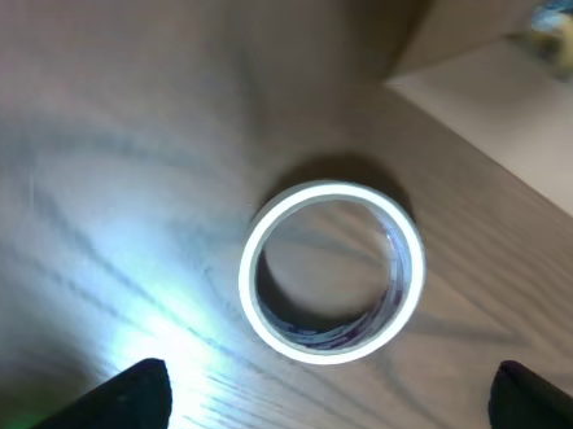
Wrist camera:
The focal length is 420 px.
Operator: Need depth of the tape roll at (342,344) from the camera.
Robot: 217 mm
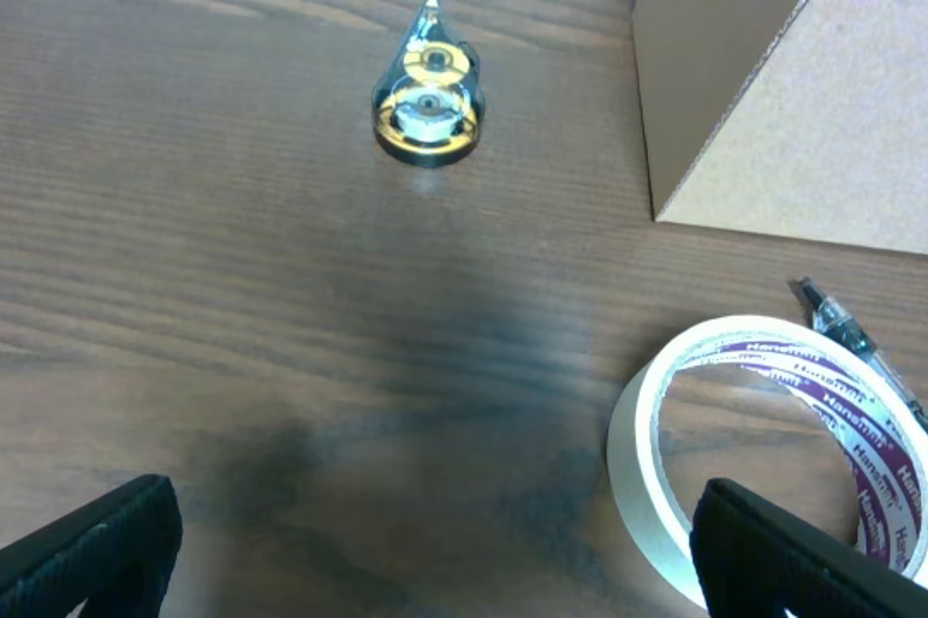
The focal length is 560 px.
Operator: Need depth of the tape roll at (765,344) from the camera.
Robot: 182 mm
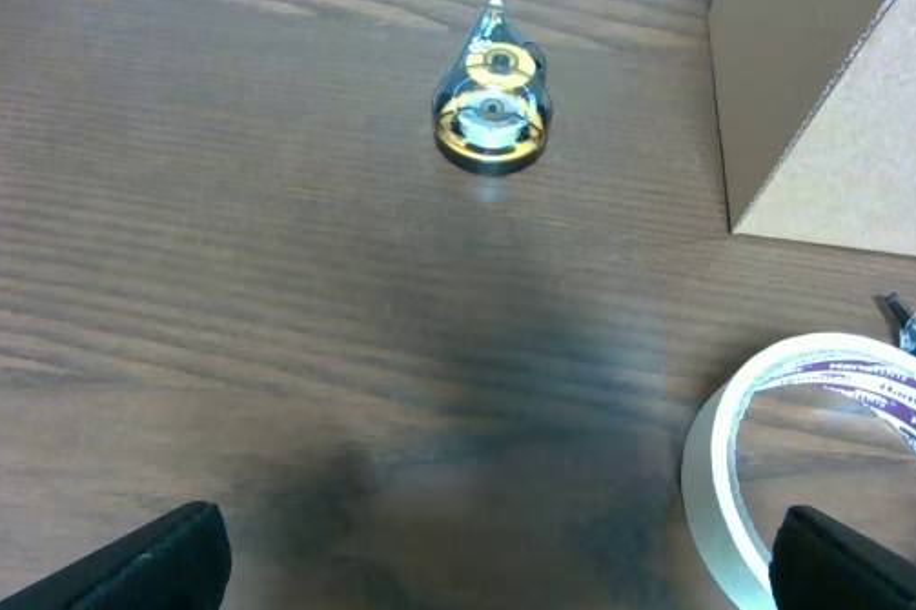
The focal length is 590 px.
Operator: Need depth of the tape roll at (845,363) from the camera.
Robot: 182 mm
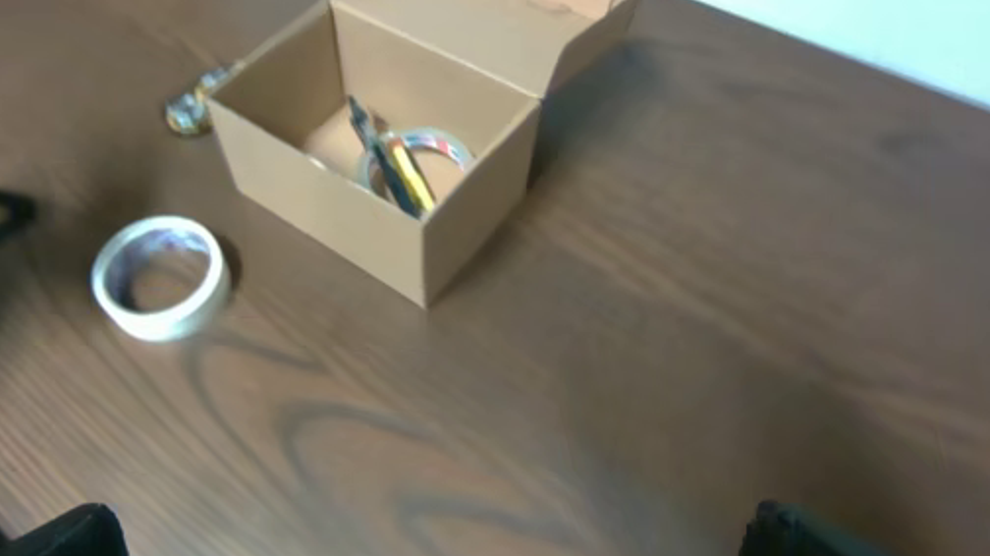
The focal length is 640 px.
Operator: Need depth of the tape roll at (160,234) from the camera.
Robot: 483 mm
